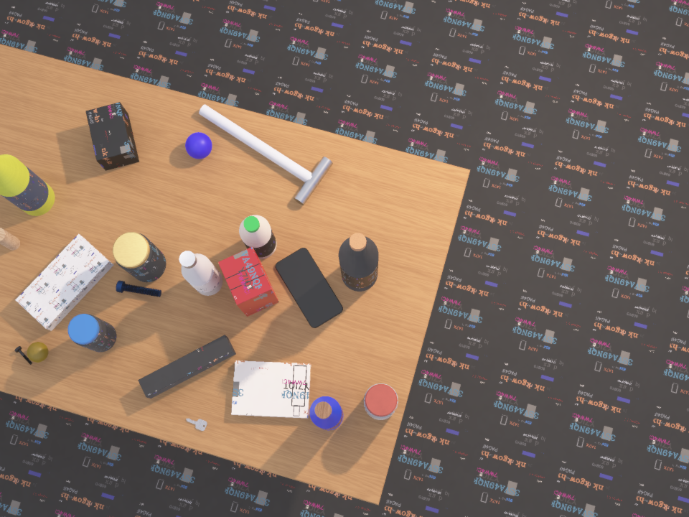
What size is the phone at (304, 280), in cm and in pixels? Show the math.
Physical span: about 15.9 cm
Opposite edges: (289, 255), (328, 320)
Span in pixels = sqrt((328 - 289)^2 + (320 - 255)^2) = 76 px
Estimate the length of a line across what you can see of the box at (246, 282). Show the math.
Physical span: about 7.4 cm
Opposite edges: (230, 290), (266, 274)
Span in pixels = sqrt((266 - 230)^2 + (290 - 274)^2) = 39 px
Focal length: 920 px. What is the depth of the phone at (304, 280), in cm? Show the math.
Distance from the camera = focal length * physical span / span in pixels = 920 * 15.9 / 76 = 192.5 cm
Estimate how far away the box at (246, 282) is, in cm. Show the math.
Distance from the camera = focal length * physical span / span in pixels = 920 * 7.4 / 39 = 174.6 cm
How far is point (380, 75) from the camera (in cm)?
266.4
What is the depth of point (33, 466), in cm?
245.8
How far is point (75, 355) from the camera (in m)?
1.900
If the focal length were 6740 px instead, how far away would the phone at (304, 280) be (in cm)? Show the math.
Distance from the camera = focal length * physical span / span in pixels = 6740 * 15.9 / 76 = 1410.1 cm
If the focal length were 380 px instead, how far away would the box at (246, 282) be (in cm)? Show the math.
Distance from the camera = focal length * physical span / span in pixels = 380 * 7.4 / 39 = 72.1 cm
